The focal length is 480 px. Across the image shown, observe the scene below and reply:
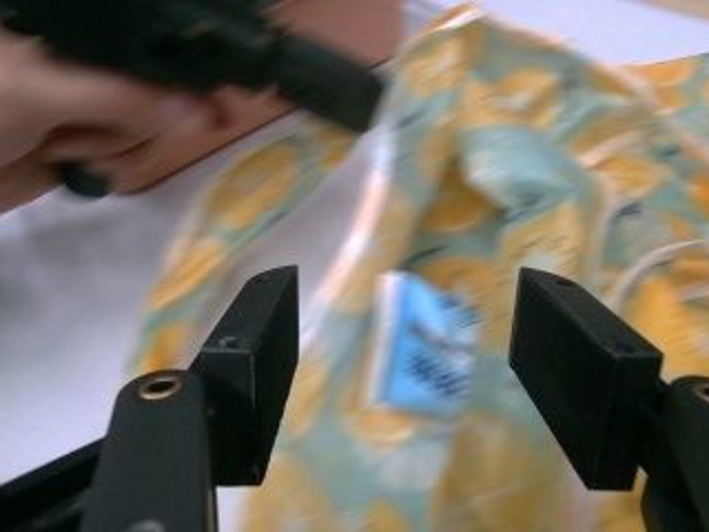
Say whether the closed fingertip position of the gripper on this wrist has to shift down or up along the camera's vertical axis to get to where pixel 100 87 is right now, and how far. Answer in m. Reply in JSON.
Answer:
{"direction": "up", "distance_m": 0.066}

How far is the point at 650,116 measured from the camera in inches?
9.70

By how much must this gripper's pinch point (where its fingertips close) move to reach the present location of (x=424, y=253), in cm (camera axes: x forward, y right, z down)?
(11.7, 2.4, -1.2)

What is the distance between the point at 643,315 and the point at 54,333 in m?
0.28

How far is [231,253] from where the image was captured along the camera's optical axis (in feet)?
0.83

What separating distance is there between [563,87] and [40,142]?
0.24 metres

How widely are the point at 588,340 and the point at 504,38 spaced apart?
0.20 metres

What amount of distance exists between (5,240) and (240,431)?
30.1cm

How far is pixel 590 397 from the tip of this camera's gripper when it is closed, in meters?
0.05

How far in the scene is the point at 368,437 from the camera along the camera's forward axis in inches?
7.44

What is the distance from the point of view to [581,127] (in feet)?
0.81

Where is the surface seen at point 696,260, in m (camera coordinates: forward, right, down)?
(0.212, 0.152, -0.002)

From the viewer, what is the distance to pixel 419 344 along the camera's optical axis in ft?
0.67

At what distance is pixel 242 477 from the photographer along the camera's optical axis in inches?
3.07

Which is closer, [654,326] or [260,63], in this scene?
[260,63]

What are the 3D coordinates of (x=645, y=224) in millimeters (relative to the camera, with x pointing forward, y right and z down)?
(224, 137, -19)

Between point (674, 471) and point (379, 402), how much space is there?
0.461 ft

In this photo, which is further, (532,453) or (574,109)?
(574,109)

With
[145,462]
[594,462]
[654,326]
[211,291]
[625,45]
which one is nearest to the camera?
[145,462]

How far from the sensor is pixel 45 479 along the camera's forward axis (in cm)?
6.5

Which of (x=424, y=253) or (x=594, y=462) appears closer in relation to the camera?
(x=594, y=462)

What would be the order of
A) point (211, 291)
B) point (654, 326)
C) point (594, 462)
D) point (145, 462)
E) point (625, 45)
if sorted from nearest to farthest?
point (145, 462) < point (594, 462) < point (654, 326) < point (211, 291) < point (625, 45)

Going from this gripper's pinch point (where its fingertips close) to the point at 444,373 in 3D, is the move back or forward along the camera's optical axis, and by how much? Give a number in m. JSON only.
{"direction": "forward", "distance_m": 0.086}

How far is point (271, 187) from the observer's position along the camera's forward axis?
26.7 centimetres

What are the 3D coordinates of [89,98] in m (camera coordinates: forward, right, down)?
(0.162, -0.089, -0.057)

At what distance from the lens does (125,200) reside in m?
0.30

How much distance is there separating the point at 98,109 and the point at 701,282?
250mm
